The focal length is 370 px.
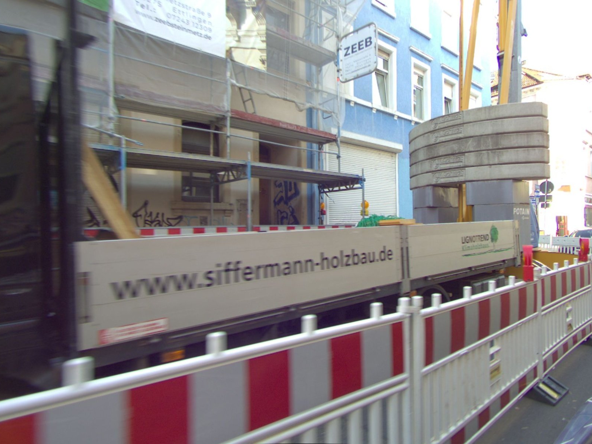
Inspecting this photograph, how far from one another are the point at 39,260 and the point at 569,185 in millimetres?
32932

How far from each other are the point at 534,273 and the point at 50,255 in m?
7.90

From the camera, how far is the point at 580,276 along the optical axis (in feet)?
13.9

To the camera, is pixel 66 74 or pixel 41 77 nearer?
pixel 41 77

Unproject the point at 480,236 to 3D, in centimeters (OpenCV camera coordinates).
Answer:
(230, 18, 452)

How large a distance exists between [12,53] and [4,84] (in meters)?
0.17

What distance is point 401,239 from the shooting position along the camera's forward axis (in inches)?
136

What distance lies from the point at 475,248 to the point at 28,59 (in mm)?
4450

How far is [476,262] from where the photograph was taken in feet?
14.2

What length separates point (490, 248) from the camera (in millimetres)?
4634

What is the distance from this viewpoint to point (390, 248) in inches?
135

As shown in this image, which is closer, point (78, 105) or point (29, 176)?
point (29, 176)

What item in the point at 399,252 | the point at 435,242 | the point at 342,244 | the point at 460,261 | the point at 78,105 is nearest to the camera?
the point at 78,105

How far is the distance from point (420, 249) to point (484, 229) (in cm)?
143

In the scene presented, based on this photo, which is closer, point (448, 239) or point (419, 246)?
point (419, 246)

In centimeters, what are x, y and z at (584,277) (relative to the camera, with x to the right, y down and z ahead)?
(353, 65, 441)

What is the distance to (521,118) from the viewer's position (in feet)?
23.0

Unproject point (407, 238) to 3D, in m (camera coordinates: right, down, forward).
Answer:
(1.08, 0.15, 3.52)

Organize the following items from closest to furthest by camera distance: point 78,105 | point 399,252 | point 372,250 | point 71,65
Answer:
point 71,65, point 78,105, point 372,250, point 399,252

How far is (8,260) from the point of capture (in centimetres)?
176

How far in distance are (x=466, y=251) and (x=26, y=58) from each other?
14.0ft

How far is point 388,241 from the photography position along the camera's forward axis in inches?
132

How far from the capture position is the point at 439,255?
383cm
